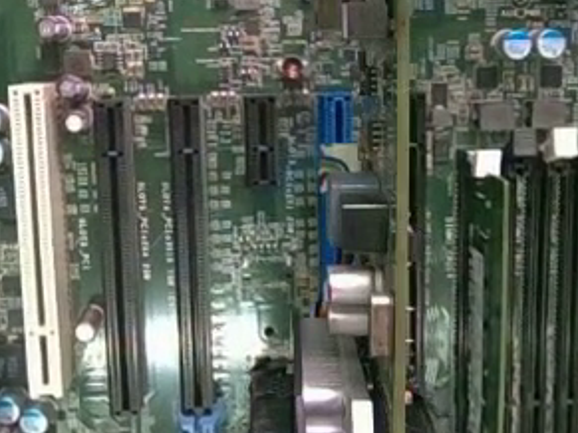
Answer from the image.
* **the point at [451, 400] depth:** 24 centimeters
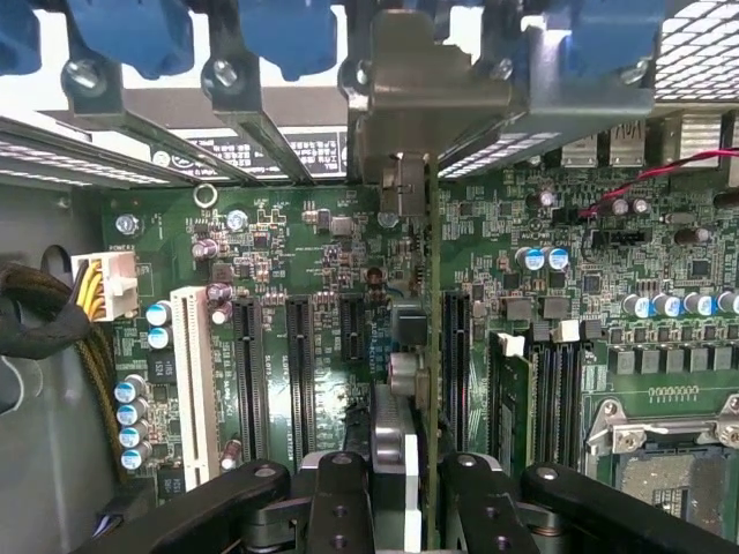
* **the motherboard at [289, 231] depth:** 18 centimeters
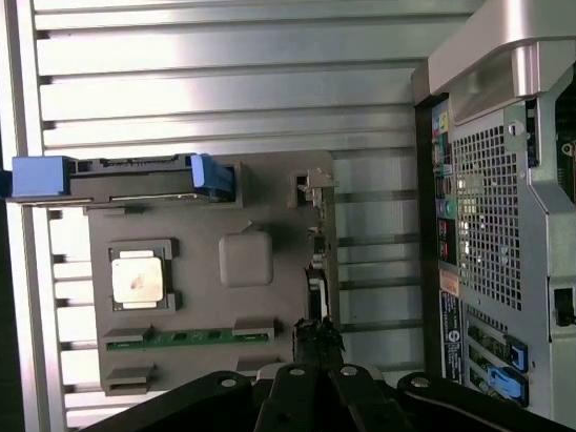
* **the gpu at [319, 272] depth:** 31 centimeters
